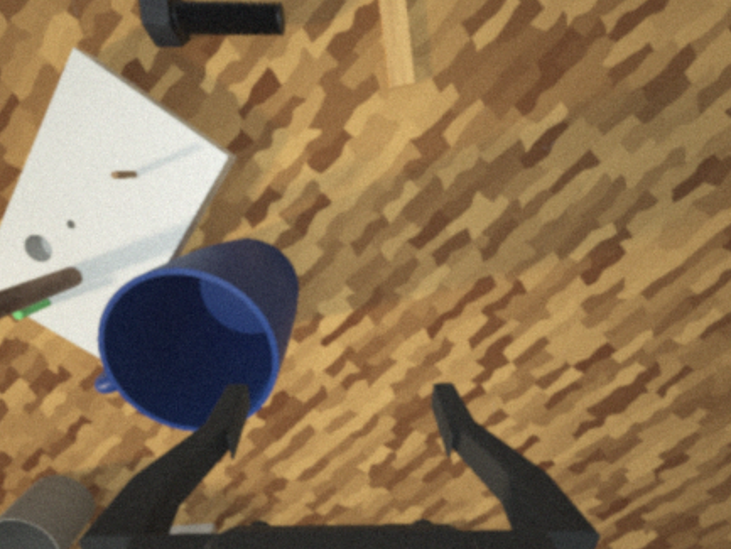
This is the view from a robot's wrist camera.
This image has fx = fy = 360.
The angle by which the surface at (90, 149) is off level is 0 degrees.
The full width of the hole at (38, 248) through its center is 2 centimeters.
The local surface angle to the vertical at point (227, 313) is 89 degrees.
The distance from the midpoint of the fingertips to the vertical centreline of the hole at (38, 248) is 21 centimeters.
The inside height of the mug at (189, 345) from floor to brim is 9 centimeters.
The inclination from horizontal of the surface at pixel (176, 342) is 86 degrees.
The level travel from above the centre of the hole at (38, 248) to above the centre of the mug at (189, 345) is 14 centimeters.
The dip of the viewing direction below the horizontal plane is 73 degrees.
